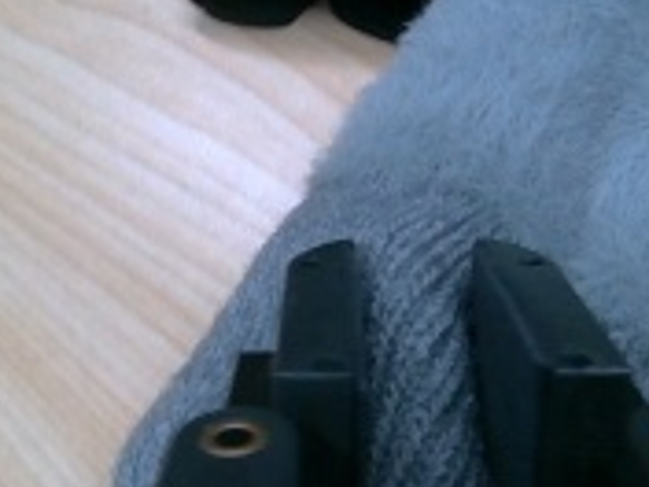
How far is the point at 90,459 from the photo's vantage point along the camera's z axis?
156 millimetres

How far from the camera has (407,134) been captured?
143mm

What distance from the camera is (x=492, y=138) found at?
0.139 m

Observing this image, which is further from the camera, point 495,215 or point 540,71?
point 540,71

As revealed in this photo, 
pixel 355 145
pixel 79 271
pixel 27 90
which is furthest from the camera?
pixel 27 90

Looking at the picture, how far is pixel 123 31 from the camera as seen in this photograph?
216 mm

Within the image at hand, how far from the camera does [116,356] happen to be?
168 millimetres

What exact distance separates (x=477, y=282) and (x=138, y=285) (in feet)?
0.324

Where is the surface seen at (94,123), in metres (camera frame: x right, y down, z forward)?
(-0.057, -0.030, 0.200)

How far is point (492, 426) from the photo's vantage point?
0.286 ft

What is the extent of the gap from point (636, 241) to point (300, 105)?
9.3 centimetres

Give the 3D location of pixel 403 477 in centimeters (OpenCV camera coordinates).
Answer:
(0.9, 2.6, 8.9)

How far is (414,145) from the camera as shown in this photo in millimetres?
140

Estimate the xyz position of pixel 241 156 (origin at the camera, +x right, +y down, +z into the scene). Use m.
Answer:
(-0.020, -0.021, 0.193)

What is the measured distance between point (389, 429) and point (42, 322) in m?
0.106

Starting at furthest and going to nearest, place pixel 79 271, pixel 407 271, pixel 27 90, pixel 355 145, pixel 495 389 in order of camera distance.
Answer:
pixel 27 90 → pixel 79 271 → pixel 355 145 → pixel 407 271 → pixel 495 389

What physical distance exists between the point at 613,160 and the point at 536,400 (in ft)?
0.286

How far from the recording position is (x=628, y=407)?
0.235 feet

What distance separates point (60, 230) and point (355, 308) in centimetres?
11.7

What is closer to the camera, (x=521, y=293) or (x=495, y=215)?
(x=521, y=293)

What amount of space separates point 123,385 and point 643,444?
0.392ft

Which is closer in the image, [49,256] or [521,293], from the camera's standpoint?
[521,293]

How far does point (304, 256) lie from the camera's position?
102mm
